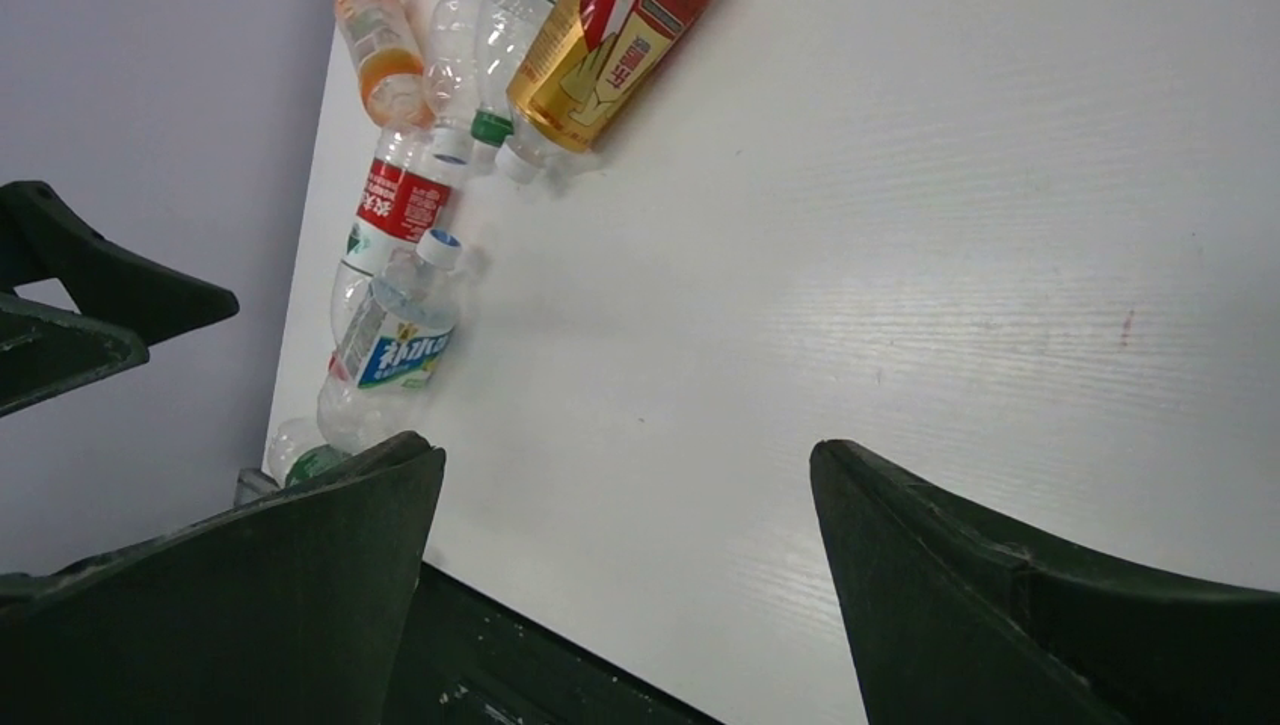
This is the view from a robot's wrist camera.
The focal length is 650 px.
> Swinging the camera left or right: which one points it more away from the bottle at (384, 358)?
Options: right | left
right
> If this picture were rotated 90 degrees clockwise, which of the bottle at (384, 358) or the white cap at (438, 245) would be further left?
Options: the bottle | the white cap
the bottle
